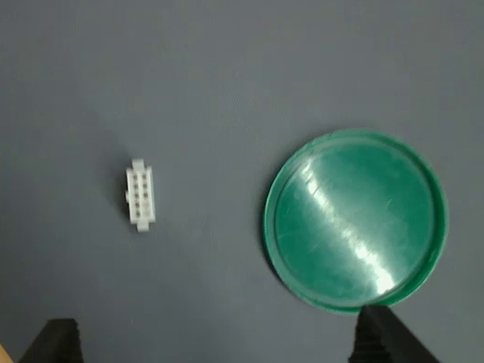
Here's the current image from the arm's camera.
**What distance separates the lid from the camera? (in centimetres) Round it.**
27

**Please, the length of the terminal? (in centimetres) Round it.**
3

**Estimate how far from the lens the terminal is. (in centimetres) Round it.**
24

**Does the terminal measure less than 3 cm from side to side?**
yes

